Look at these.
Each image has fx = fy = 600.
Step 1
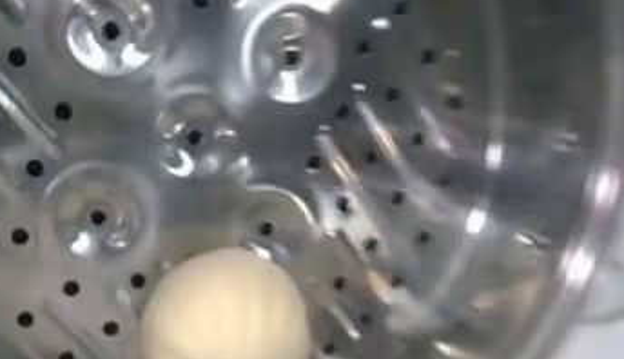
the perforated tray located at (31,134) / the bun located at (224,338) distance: 111 millimeters
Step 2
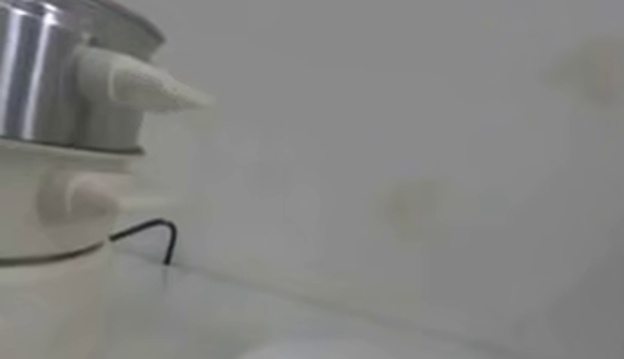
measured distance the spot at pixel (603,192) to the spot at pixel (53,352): 587 millimeters
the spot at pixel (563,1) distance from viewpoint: 665 millimeters
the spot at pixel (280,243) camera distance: 691 millimeters
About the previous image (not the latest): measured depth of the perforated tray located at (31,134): 230 millimeters
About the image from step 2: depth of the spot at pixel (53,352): 311 millimeters
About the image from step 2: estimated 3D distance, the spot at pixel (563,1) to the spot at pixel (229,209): 414 millimeters
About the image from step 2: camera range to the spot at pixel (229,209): 689 millimeters
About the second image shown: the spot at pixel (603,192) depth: 677 millimeters
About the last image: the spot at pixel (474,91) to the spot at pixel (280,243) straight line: 267 millimeters
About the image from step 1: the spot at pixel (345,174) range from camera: 283 millimeters
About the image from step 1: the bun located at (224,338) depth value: 207 millimeters
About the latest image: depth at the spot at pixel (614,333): 688 millimeters
